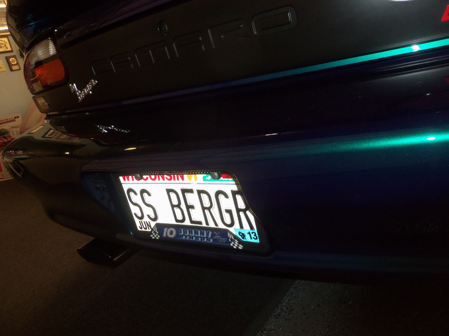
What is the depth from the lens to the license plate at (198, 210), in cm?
66.3
